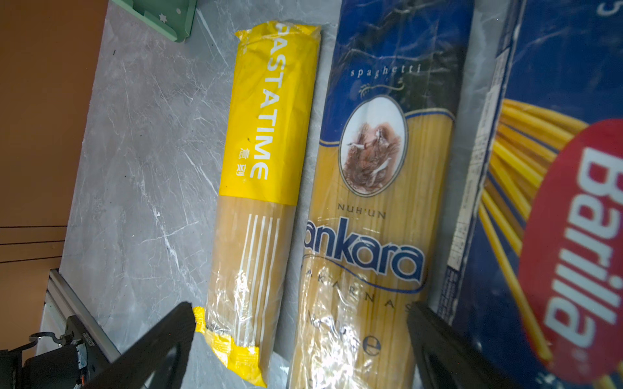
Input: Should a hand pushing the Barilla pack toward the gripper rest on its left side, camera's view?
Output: No.
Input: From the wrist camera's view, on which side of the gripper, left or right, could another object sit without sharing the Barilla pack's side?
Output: Left.
